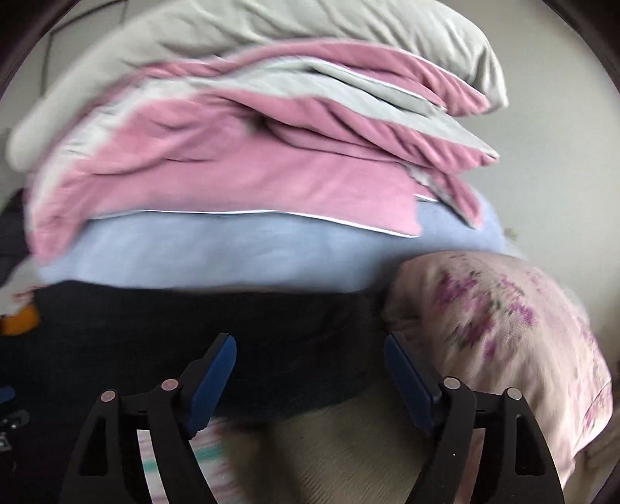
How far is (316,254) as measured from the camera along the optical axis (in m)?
0.306

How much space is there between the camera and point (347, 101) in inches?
8.13

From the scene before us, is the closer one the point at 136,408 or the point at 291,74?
the point at 136,408

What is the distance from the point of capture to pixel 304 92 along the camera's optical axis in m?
0.195

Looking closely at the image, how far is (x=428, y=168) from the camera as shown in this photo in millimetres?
283

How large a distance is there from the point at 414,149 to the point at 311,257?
192mm

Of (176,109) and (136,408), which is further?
(176,109)

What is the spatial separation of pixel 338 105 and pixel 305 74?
0.161 feet

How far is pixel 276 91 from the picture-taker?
191 mm

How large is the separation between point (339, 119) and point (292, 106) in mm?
53

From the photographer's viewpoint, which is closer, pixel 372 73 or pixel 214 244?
pixel 372 73

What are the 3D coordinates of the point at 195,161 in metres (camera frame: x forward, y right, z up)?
(0.244, -0.138, 0.130)

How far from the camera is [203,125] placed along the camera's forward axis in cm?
20.6

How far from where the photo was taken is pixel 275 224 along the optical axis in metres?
0.298

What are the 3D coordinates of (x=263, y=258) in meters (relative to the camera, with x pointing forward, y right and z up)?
(0.314, -0.063, 0.015)

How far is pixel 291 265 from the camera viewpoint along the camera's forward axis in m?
0.313

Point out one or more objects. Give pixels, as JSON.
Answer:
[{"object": "floral pillow", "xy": [504, 330]}]

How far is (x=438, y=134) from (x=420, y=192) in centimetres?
8.8
